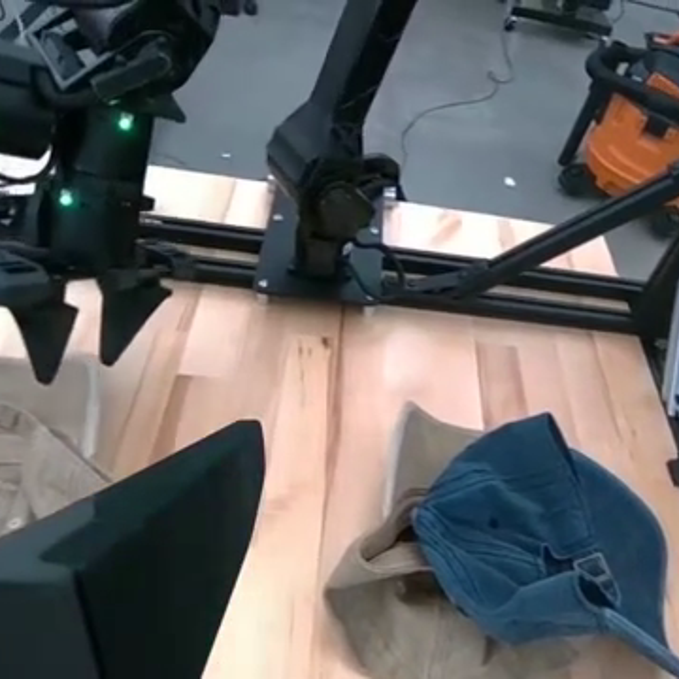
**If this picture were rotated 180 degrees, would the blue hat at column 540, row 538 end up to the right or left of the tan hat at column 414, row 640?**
Left.

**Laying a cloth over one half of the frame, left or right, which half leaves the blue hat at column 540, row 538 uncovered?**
Left.

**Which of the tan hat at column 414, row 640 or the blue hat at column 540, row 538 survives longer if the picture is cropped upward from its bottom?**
The blue hat.

